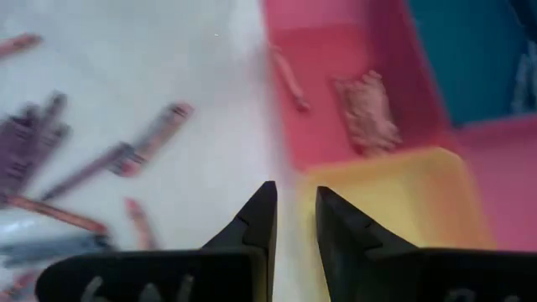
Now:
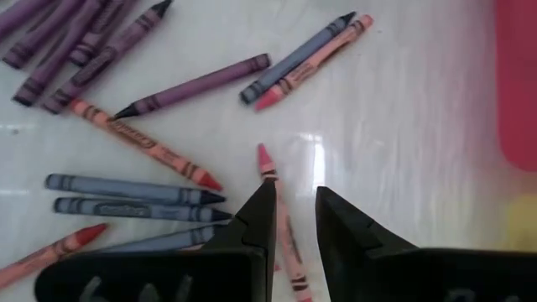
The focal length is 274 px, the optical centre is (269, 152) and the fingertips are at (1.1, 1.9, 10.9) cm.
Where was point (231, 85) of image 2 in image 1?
[106, 166]
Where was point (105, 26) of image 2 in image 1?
[26, 150]
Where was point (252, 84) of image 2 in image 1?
[115, 162]
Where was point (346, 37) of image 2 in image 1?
[172, 120]
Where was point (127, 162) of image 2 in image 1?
[47, 228]
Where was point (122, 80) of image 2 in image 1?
[40, 179]
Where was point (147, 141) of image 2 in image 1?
[58, 212]
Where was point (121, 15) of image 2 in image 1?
[34, 141]
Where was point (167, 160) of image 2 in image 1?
[72, 221]
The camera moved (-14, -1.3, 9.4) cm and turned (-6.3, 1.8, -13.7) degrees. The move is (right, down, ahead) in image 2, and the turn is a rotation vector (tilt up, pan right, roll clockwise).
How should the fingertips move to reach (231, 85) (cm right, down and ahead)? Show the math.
Same point in image 1: (106, 166)
Lens distortion: small
With the camera's turn undone = (106, 166) rotated by (6.3, -1.8, 13.7) degrees = (98, 95)
Disparity in x = 98 − 231 = -133 px
Pixels from centre = 98 − 269 = -171 px
Depth = (focal length × move right − pixels from centre × move ahead) / disparity = (274 × (-14) − (-171) × 9.4) / (-133) = (-3836 − (-1607.4)) / (-133) = -2228.6 / (-133) = 16.8 cm
Right of the camera = (x − centre x) × depth / focal length = (231 − 269) × 16.8 / 274 = -2.3 cm
Down from the camera = (y − centre y) × depth / focal length = (85 − 152) × 16.8 / 274 = -4.1 cm
Offset = (right, down, depth) − fingertips = (-2.3, -4.1, 16.8) − (1.1, 1.9, 10.9) = (-3.4, -6.0, 5.9) cm
Between the fingers? no
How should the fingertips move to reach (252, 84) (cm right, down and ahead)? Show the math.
Same point in image 1: (115, 162)
Lens distortion: small
With the camera's turn undone = (115, 162) rotated by (6.3, -1.8, 13.7) degrees = (108, 93)
Disparity in x = 108 − 252 = -144 px
Pixels from centre = 108 − 269 = -161 px
Depth = (focal length × move right − pixels from centre × move ahead) / disparity = (274 × (-14) − (-161) × 9.4) / (-144) = (-3836 − (-1513.4)) / (-144) = -2322.6 / (-144) = 16.1 cm
Right of the camera = (x − centre x) × depth / focal length = (252 − 269) × 16.1 / 274 = -1.0 cm
Down from the camera = (y − centre y) × depth / focal length = (84 − 152) × 16.1 / 274 = -4.0 cm
Offset = (right, down, depth) − fingertips = (-1.0, -4.0, 16.1) − (1.1, 1.9, 10.9) = (-2.1, -5.9, 5.2) cm
Between the fingers? no
